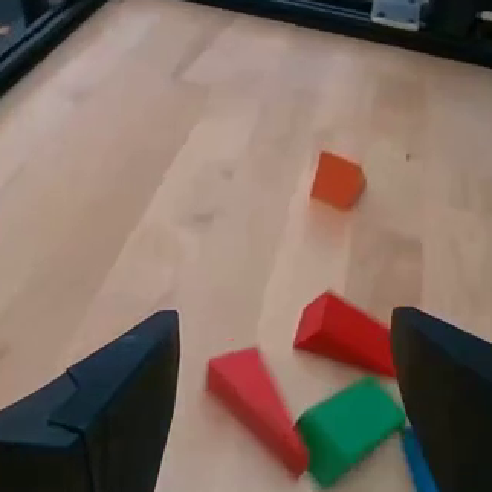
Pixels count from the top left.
(1) Would shoving the small red block at (x=341, y=333) rightward bring it closer to the middle of the picture?
(A) no
(B) yes
Solution: A
(2) Imagine arms parked at each side of the frame. Which arm, right or left, would need to stretch more to reach the small red block at (x=341, y=333)?
(A) right
(B) left
Solution: B
